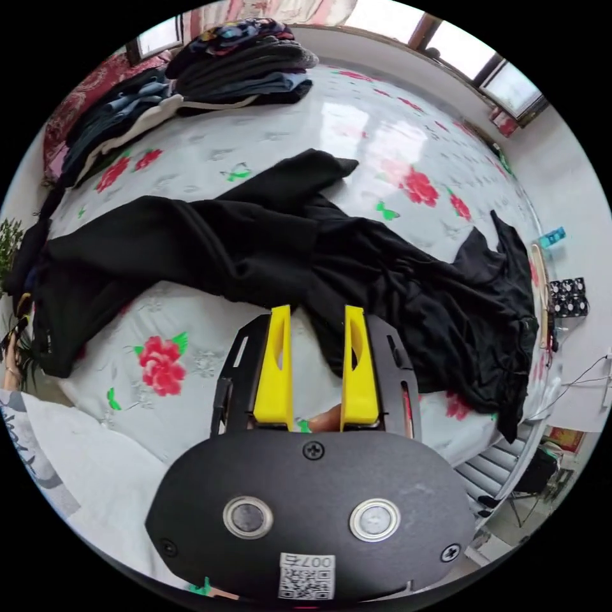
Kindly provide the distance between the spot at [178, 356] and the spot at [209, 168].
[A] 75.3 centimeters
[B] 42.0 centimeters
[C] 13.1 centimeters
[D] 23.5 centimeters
B
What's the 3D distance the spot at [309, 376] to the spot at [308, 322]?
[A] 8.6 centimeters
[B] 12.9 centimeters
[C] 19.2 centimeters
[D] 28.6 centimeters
A
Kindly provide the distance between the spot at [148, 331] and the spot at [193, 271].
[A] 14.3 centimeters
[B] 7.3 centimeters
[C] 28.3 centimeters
A
